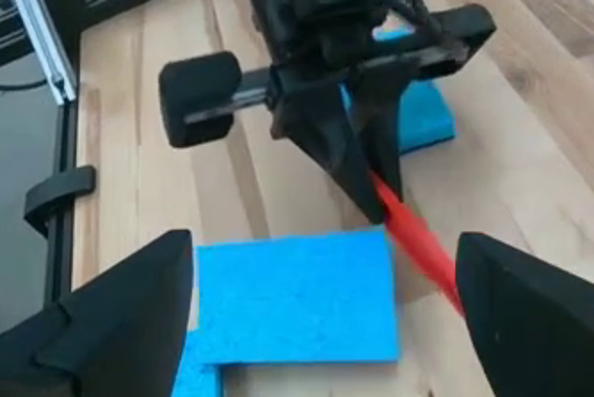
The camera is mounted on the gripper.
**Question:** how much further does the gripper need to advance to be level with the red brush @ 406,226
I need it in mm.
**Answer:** 164 mm.

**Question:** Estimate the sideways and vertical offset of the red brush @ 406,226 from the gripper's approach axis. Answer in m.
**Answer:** 0.059 m right, 0.078 m down.

